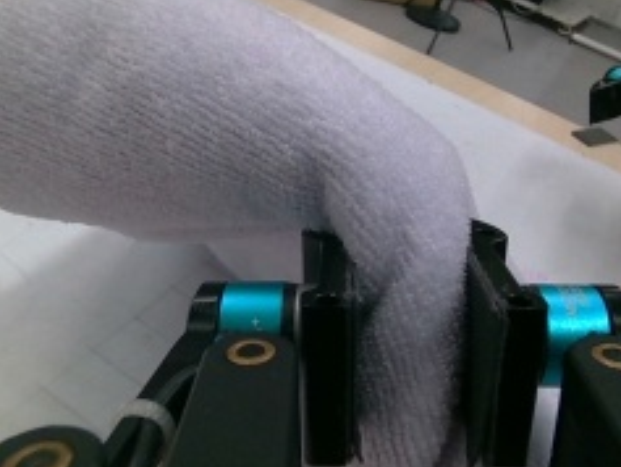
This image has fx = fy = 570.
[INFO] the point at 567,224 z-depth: 322 mm
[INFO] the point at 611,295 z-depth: 80 mm
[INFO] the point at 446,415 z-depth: 85 mm
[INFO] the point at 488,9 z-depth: 2987 mm
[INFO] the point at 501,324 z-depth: 74 mm
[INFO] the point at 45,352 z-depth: 189 mm
